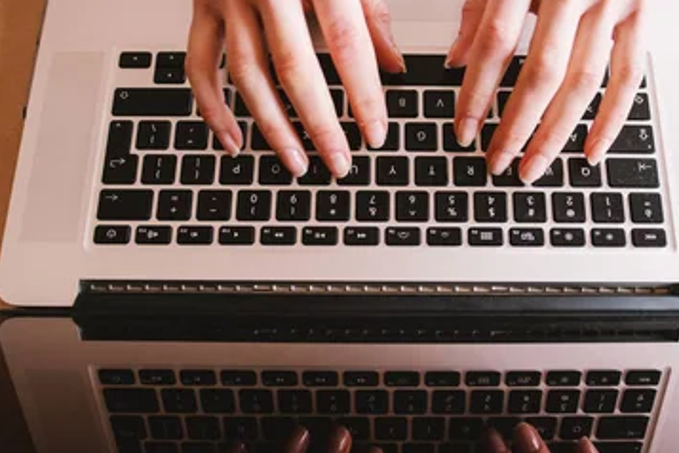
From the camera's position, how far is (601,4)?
594 mm

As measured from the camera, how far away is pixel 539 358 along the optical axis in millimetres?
553

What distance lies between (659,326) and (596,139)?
0.45 ft

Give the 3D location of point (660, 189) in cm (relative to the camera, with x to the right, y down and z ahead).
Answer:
(23, -3, 57)

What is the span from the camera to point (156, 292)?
0.57m

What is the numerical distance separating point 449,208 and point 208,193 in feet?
0.55

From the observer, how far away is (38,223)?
0.58 m

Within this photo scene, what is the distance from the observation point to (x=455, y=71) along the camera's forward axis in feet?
2.00

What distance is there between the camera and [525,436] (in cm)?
53

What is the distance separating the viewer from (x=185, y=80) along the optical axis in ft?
2.03

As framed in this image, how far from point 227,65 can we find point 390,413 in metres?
0.27

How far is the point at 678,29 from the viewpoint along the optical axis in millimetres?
619

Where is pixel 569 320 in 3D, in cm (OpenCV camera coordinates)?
(16, 6, 56)

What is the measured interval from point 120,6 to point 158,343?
0.26 m

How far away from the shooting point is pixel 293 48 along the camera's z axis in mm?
571

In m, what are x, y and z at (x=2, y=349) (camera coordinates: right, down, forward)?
(-0.23, 0.08, 0.57)

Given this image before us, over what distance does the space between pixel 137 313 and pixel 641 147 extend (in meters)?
0.37

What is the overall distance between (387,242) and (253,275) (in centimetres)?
9
